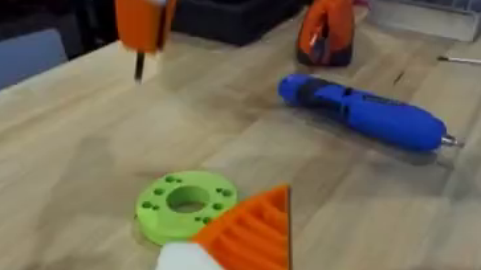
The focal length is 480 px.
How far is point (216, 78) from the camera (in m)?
0.66
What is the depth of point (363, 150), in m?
0.53
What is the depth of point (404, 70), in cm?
69.6
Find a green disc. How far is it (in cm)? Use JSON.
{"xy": [191, 196], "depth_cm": 44.1}
